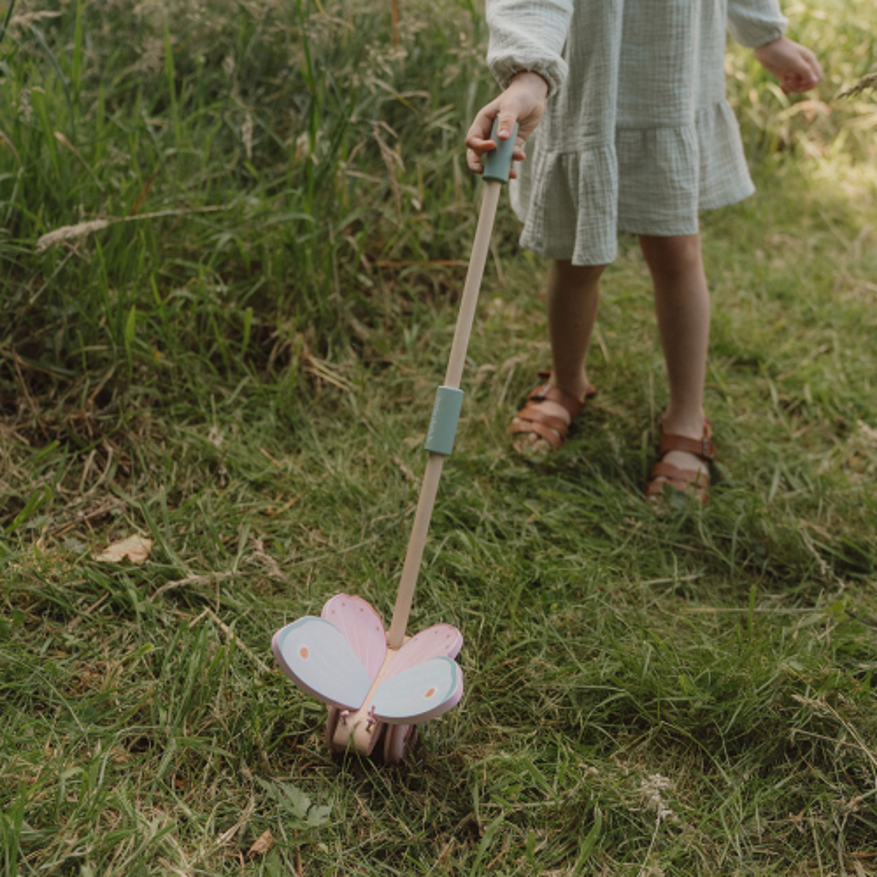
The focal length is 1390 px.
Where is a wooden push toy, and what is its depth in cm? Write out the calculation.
Pixel: (351, 628)
Edge pixels: (356, 749), (514, 128)
Apparent size = √((514 − 356)² + (749 − 128)²) = 641 px
Physical size ≈ 53.6 cm
Depth = focal length × physical size / apparent size = 1390 × 53.6 / 641 = 116.2 cm
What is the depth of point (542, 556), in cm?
144.3
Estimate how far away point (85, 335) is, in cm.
156.5
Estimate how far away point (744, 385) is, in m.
1.79
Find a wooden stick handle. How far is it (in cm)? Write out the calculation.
Pixel: (448, 381)
Edge pixels: (395, 648), (493, 181)
Apparent size = √((493 − 395)² + (648 − 181)²) = 477 px
Physical size ≈ 40.5 cm
Depth = focal length × physical size / apparent size = 1390 × 40.5 / 477 = 118.0 cm
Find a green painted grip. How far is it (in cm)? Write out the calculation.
Pixel: (444, 420)
Edge pixels: (437, 453), (449, 386)
Apparent size = √((449 − 437)² + (453 − 386)²) = 68 px
Physical size ≈ 5.7 cm
Depth = focal length × physical size / apparent size = 1390 × 5.7 / 68 = 116.5 cm
